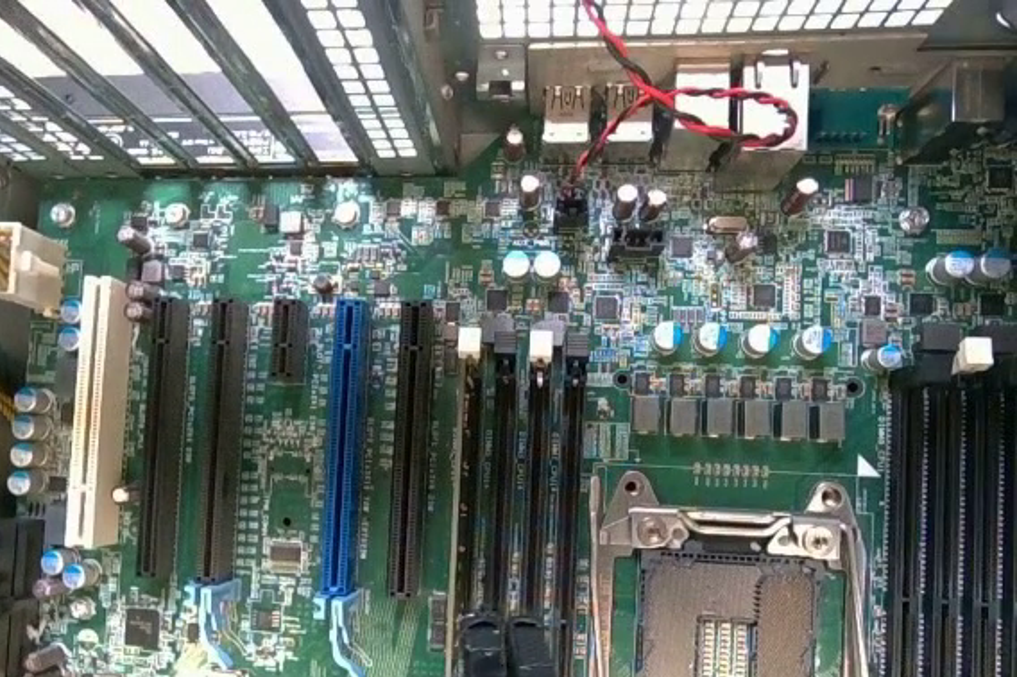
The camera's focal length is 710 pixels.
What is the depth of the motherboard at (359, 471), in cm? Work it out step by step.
Physical span ~ 27.2 cm
Endpoints: (16, 490), (892, 442)
Apparent span = sqrt((892 - 16)**2 + (490 - 442)**2) = 877 px
Depth = focal length * physical span / apparent span = 710 * 27.2 / 877 = 22.0 cm
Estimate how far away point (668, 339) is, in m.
0.204
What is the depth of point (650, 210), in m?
0.207
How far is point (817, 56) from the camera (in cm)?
18.3
